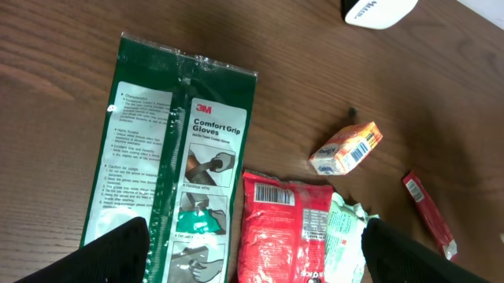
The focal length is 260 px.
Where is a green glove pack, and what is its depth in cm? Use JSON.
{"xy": [174, 158], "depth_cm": 24.7}
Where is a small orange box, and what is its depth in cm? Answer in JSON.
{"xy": [346, 148], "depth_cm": 27.7}
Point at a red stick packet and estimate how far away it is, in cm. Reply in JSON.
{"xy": [429, 216], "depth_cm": 37.0}
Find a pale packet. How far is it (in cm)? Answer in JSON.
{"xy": [342, 237], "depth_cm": 29.4}
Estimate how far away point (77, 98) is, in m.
0.234
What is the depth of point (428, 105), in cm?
41.2
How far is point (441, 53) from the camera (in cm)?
43.6
